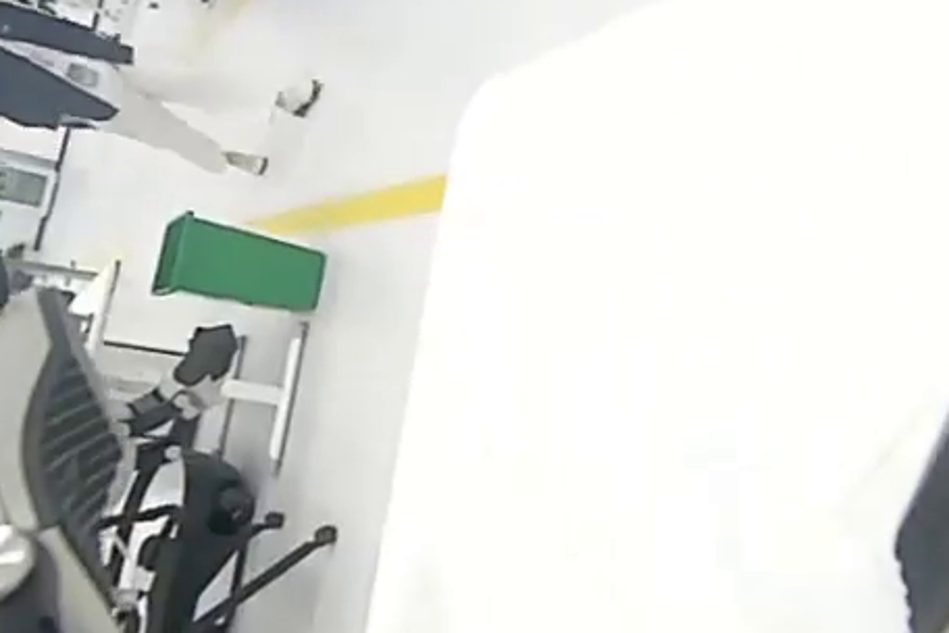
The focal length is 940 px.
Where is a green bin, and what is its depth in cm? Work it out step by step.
Pixel: (200, 257)
Edges: (162, 252), (321, 281)
Size in the image = √((321 - 162)² + (281 - 252)²) = 162 px
Real size ≈ 48.1 cm
Depth = focal length · real size / size in the image = 940 · 48.1 / 162 = 279.1 cm
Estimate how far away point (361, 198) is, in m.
2.85
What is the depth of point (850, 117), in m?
0.41
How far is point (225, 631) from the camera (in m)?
2.78
